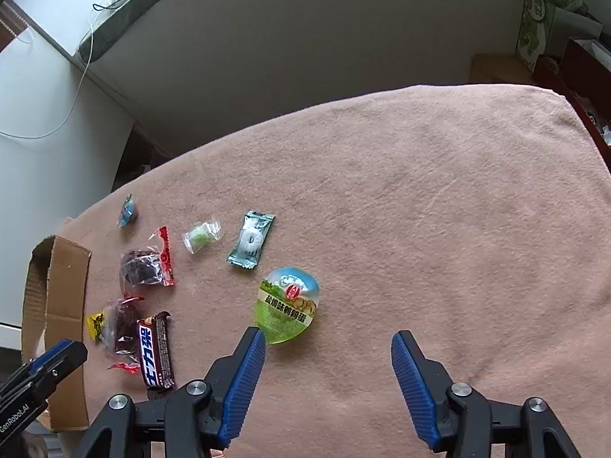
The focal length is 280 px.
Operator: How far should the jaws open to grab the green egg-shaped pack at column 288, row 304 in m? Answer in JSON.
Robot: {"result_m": 0.041}
